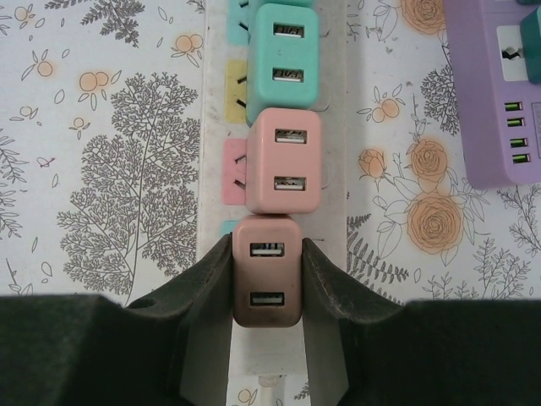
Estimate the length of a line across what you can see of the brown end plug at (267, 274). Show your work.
Actual size ≈ 4.1 cm
Opposite edges: (267, 216), (267, 327)
Apparent size = 327 - 216 = 111 px
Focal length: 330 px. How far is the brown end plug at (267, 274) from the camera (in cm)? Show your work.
Depth = focal length × actual size / apparent size = 330 × 4.1 / 111 = 12.2 cm
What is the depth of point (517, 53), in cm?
19.7
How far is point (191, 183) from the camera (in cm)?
19.6
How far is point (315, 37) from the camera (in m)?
0.130
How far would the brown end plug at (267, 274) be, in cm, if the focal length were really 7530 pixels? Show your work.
Depth = focal length × actual size / apparent size = 7530 × 4.1 / 111 = 278.1 cm
